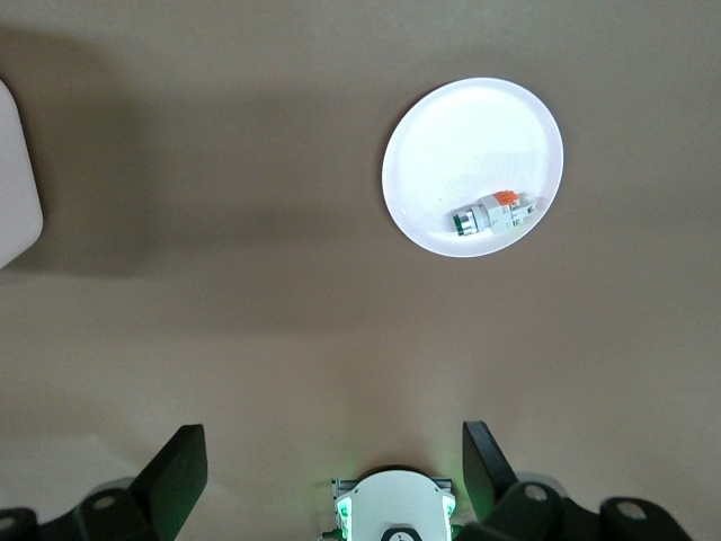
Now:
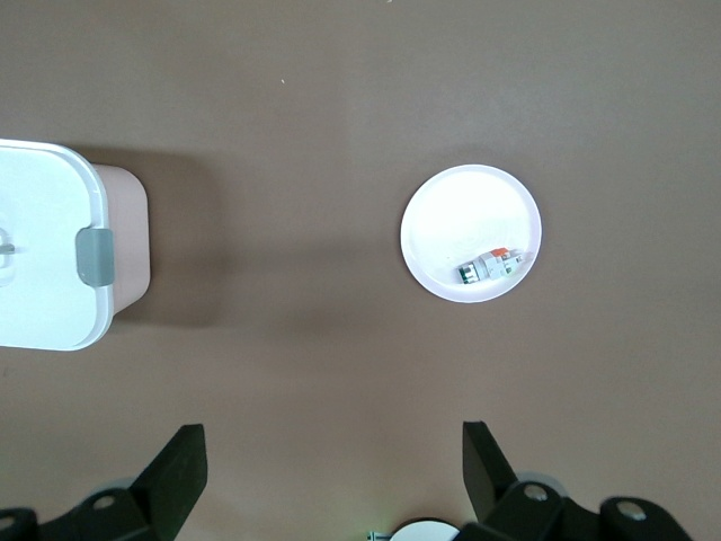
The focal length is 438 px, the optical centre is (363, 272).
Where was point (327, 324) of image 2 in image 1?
[285, 275]
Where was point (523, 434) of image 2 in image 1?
[503, 390]
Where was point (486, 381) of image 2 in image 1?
[470, 339]
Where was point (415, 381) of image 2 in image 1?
[389, 339]
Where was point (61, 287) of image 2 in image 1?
out of view
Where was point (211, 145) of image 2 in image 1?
[104, 25]
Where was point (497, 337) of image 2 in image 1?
[488, 293]
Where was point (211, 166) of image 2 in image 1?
[108, 58]
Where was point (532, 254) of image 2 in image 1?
[546, 200]
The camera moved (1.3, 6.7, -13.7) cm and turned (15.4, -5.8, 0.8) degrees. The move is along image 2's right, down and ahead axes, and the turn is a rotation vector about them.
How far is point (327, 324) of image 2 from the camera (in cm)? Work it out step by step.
In image 1: (285, 275)
Lens distortion: small
Corrected for the turn = (285, 275) rotated by (-15.4, 5.8, -0.8) degrees = (329, 396)
Shift in y = 396 − 324 = 72 px
Pixels from centre = 396 − 272 = 124 px
Depth = (focal length × move down − pixels from centre × move ahead) ÷ shift = (438 × 6.7 − 124 × (-13.7)) ÷ 72 = (2934.6 − (-1698.8)) ÷ 72 = 4633.4 ÷ 72 = 64.4 cm
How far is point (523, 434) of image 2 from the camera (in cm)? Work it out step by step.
In image 1: (503, 390)
Lens distortion: small
Corrected for the turn = (503, 390) rotated by (-15.4, 5.8, -0.8) degrees = (578, 536)
Shift in y = 536 − 434 = 102 px
Pixels from centre = 536 − 272 = 264 px
Depth = (focal length × move down − pixels from centre × move ahead) ÷ shift = (438 × 6.7 − 264 × (-13.7)) ÷ 102 = (2934.6 − (-3616.8)) ÷ 102 = 6551.4 ÷ 102 = 64.2 cm
